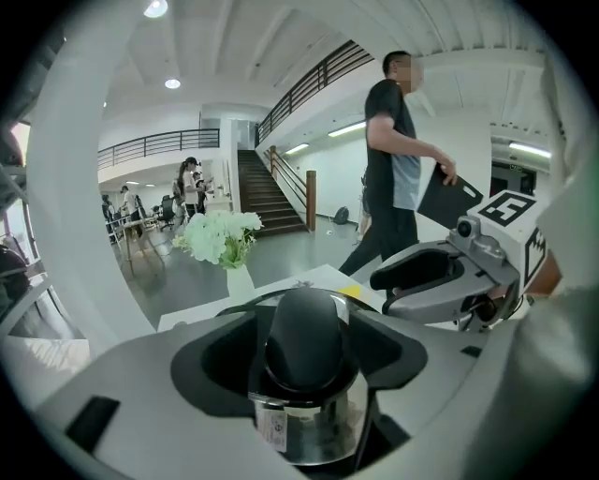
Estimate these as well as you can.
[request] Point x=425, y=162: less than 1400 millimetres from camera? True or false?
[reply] False.
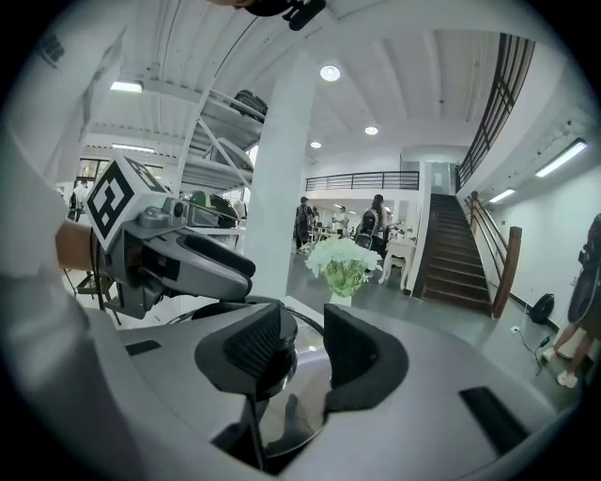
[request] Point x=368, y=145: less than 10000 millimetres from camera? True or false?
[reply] True.
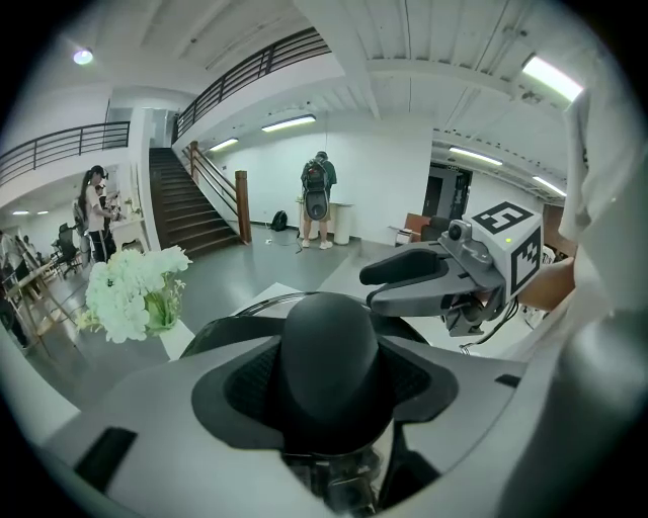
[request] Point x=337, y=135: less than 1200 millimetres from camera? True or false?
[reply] False.
